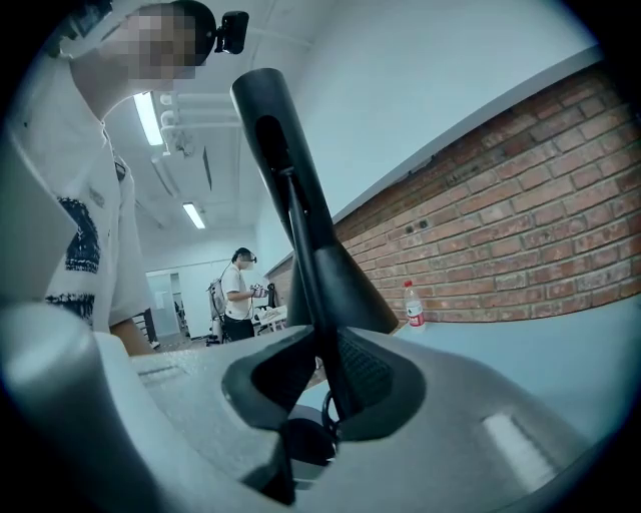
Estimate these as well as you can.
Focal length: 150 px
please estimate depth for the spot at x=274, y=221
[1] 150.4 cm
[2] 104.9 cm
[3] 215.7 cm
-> 3
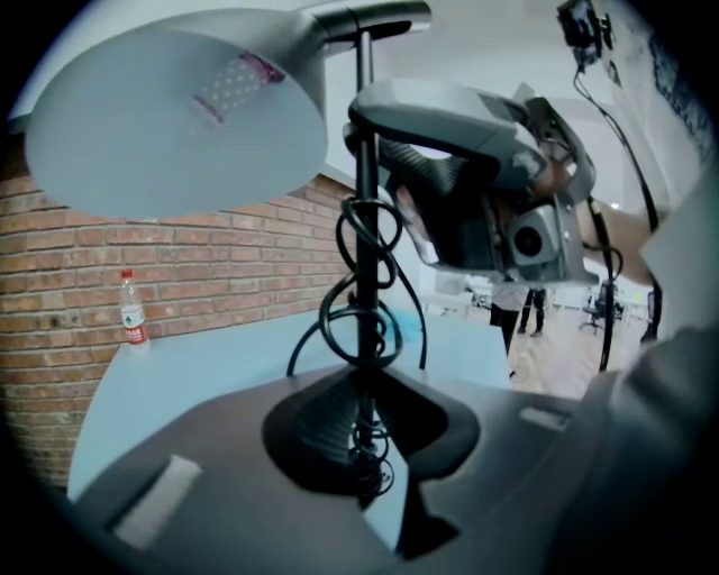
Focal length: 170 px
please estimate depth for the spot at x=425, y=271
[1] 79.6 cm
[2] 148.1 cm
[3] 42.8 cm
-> 2
